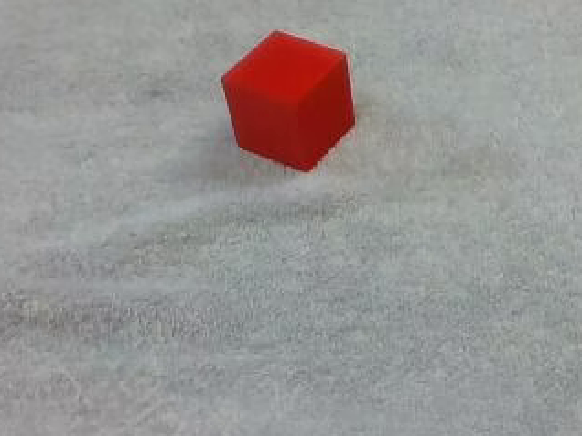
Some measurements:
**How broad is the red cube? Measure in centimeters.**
Roughly 6.1 cm.

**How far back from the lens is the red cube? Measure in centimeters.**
Roughly 46.5 cm.

